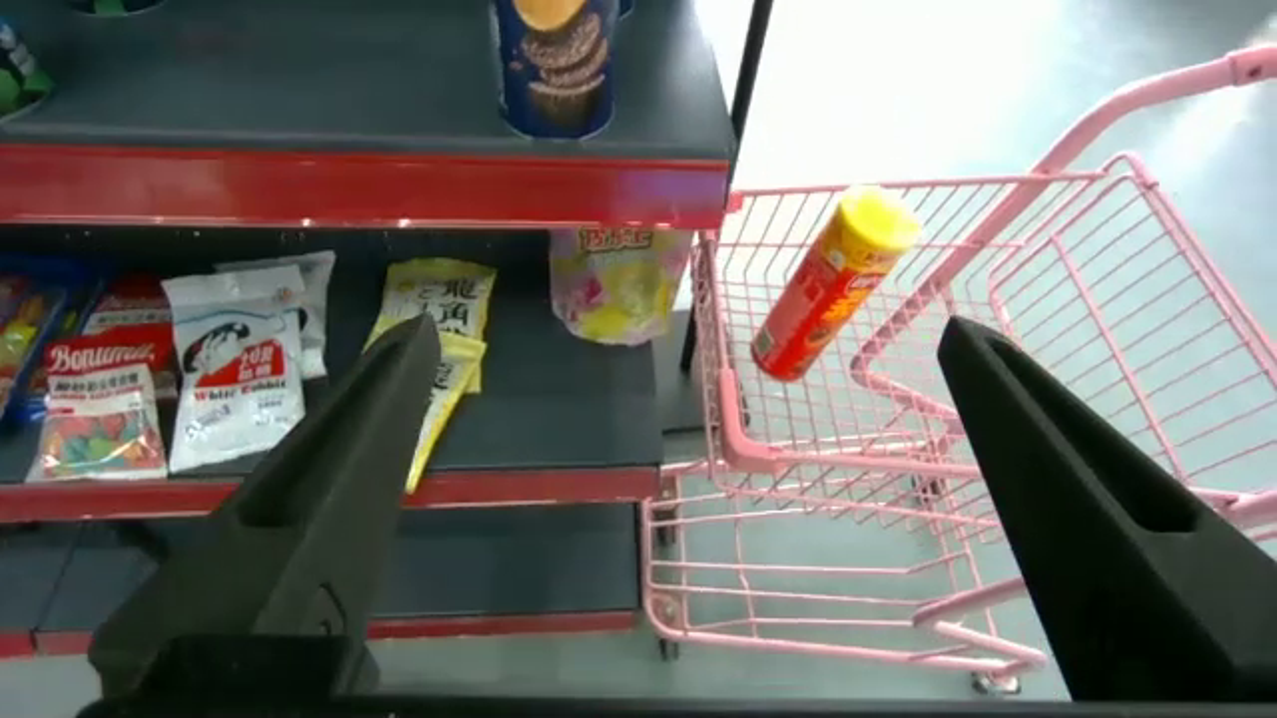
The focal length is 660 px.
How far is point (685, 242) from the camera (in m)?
0.711
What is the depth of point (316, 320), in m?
0.752
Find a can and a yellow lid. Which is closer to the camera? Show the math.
Can: pixel (551, 30), depth ~ 30.3 cm
Yellow lid: pixel (874, 216), depth ~ 51.8 cm
Compare the depths: 30.3 < 51.8
Answer: can
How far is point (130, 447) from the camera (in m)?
0.660
